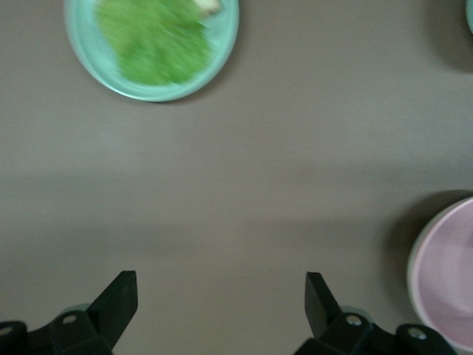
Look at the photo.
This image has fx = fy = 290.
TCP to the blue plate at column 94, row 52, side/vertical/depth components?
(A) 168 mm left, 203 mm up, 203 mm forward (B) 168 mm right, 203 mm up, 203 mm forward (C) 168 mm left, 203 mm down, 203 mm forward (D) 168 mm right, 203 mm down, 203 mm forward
(A) 168 mm left, 203 mm up, 203 mm forward

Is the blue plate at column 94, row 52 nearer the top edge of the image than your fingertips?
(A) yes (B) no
(A) yes

